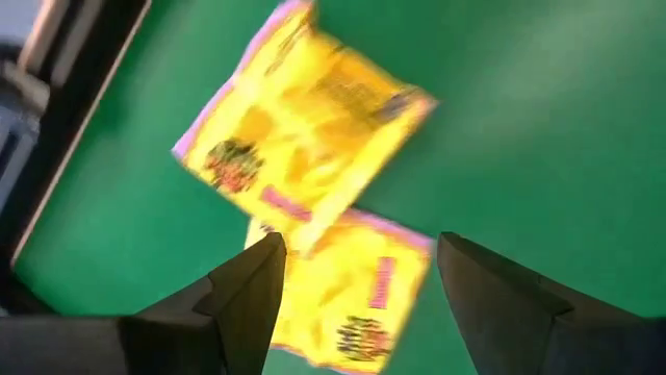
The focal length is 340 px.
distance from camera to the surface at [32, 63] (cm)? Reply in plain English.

Roughly 14.7 cm.

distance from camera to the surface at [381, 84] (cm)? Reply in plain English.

Roughly 13.1 cm.

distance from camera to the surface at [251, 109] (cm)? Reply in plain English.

Roughly 13.6 cm.

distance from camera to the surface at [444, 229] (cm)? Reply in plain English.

Roughly 14.4 cm.

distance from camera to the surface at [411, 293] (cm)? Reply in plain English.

Roughly 15.0 cm.

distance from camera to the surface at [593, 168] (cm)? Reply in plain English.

Roughly 12.9 cm.

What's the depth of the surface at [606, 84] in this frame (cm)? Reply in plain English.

Its depth is about 12.4 cm.

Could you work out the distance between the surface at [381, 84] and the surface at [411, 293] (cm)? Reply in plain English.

Best guess: 9.0 cm.

